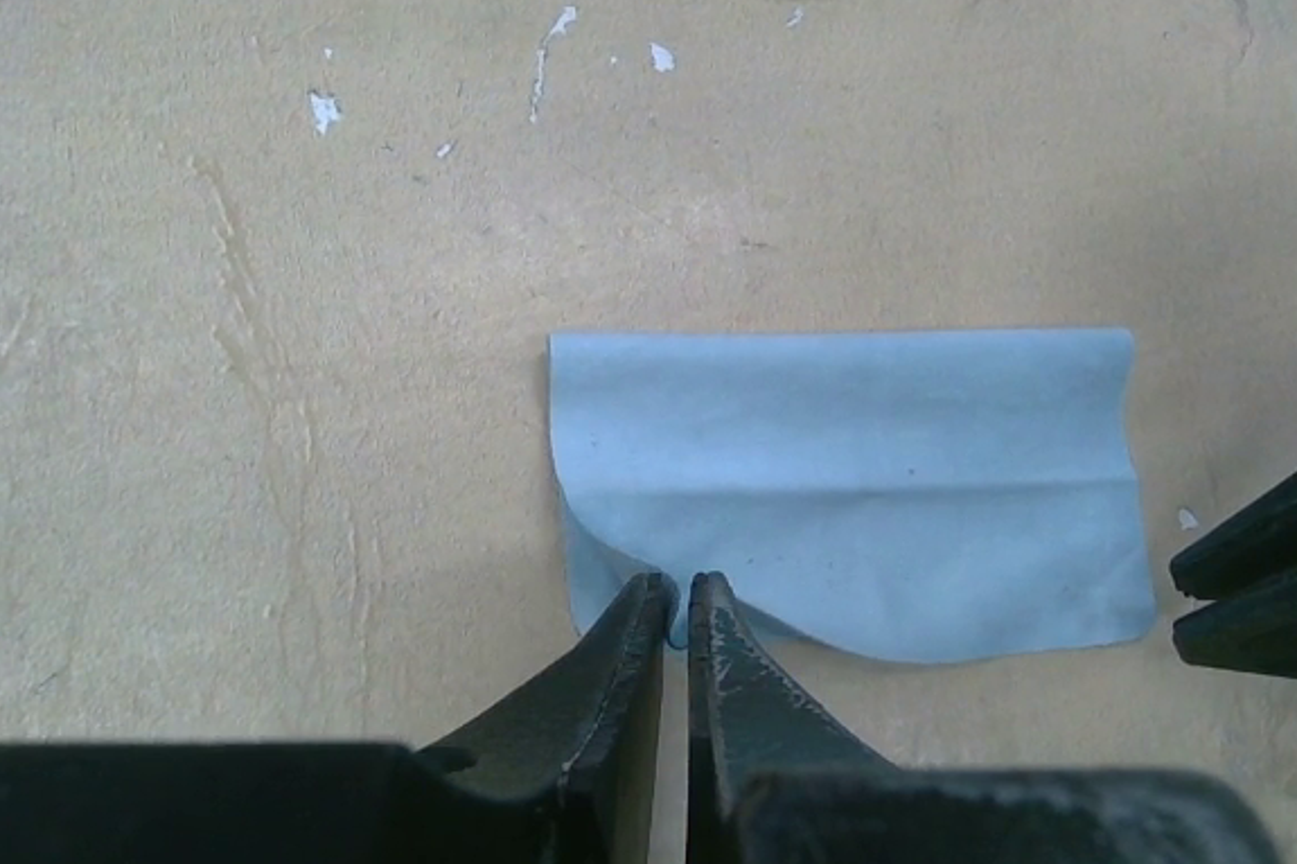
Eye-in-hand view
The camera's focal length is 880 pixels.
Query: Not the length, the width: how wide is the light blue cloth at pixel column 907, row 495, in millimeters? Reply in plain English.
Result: The real-world width of the light blue cloth at pixel column 907, row 495 is close to 66 mm.
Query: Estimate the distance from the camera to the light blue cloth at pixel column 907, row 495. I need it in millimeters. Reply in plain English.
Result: The estimated depth of the light blue cloth at pixel column 907, row 495 from the camera is 188 mm.
